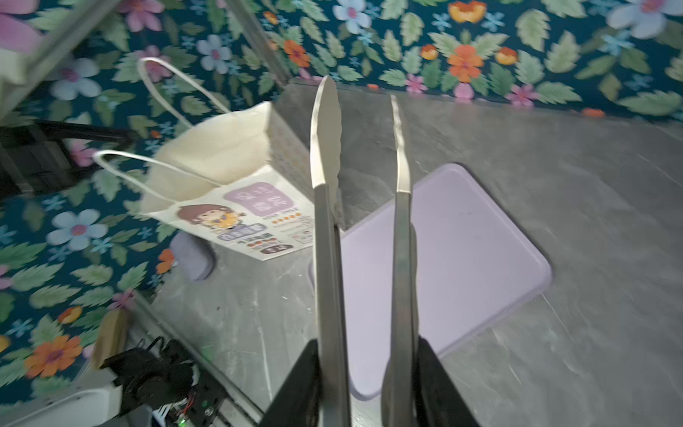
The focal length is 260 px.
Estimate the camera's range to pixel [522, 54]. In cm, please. ~44 cm
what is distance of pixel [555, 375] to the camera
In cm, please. ~34 cm
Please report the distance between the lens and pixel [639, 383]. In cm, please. ~31 cm
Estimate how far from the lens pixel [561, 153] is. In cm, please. ~44 cm
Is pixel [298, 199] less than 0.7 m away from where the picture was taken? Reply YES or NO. YES
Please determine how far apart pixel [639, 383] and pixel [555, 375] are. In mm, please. ~94 mm
